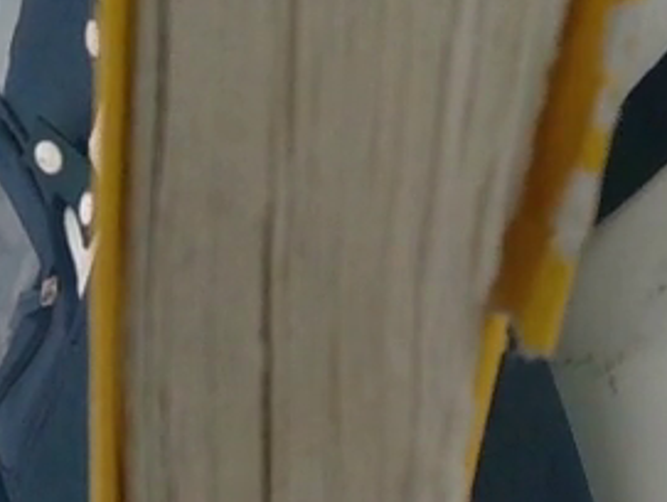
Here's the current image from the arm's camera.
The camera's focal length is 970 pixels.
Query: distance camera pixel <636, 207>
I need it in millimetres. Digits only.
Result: 270
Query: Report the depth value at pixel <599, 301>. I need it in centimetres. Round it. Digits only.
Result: 28
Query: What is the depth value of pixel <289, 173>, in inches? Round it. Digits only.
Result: 2
